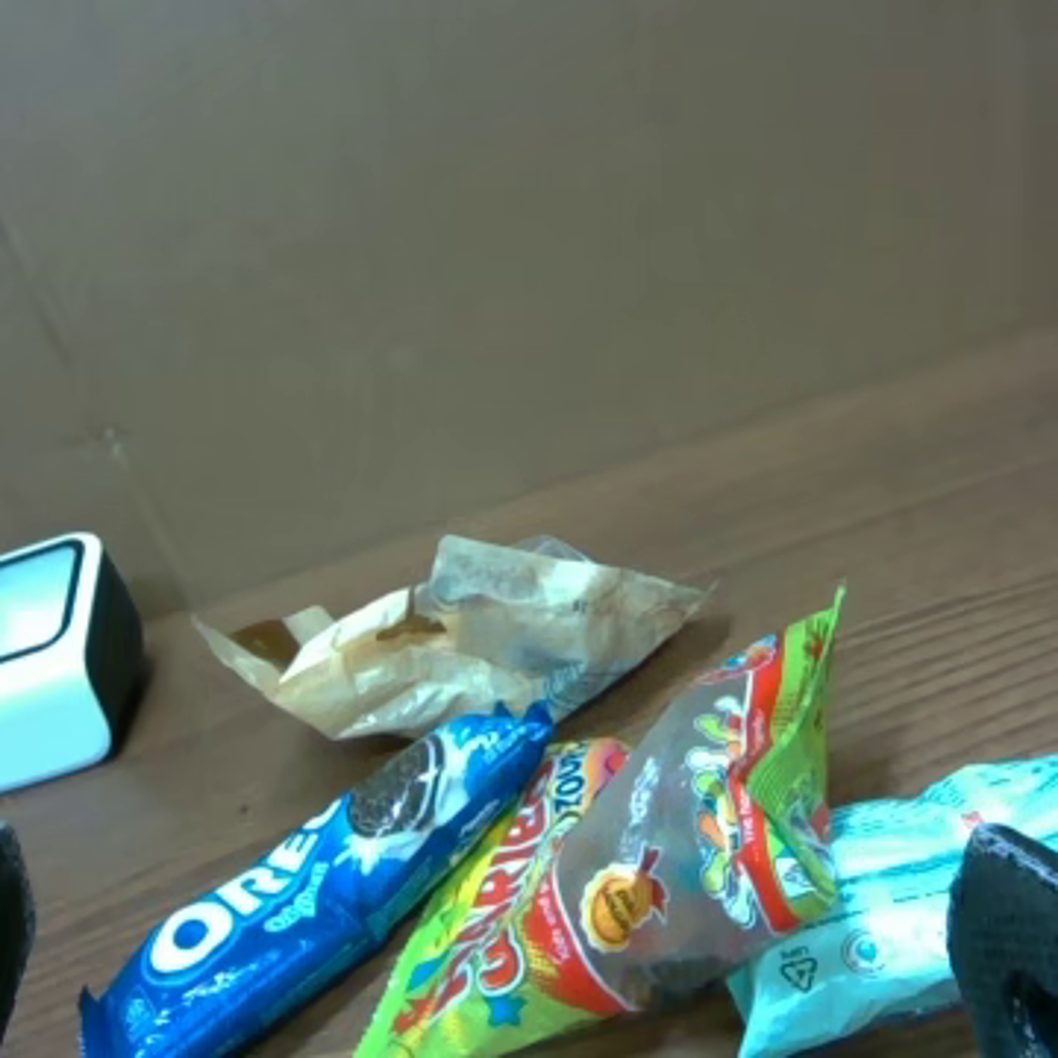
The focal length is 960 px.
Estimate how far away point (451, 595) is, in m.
0.378
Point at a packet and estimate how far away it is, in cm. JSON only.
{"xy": [595, 915], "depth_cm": 25.3}
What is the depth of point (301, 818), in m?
0.411
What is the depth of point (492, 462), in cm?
64.2
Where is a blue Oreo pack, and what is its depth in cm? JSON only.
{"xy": [263, 941], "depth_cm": 31.1}
